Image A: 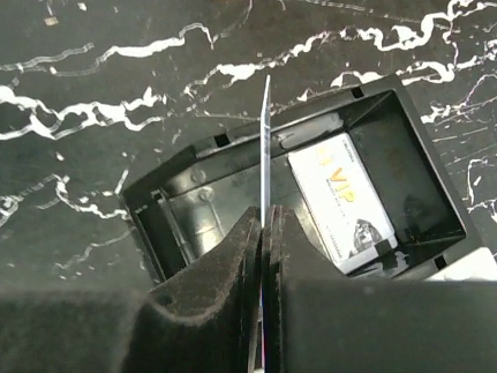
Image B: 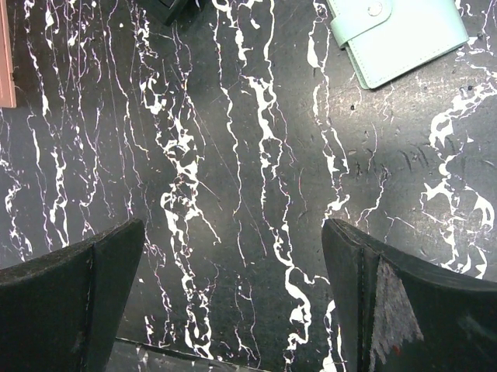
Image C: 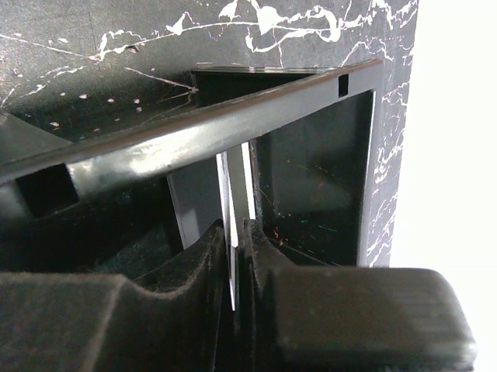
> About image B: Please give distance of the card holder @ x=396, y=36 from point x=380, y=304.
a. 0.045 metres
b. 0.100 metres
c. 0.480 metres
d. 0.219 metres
d
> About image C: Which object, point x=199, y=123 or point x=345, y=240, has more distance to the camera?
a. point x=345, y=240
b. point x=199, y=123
a
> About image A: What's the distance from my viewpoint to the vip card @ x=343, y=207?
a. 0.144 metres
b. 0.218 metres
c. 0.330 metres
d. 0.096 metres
c
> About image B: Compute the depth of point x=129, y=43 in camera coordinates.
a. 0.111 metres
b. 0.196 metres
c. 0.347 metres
c
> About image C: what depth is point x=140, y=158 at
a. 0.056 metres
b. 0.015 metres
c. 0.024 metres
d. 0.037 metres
a
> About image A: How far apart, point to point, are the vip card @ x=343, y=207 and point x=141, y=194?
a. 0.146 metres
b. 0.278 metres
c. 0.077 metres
a
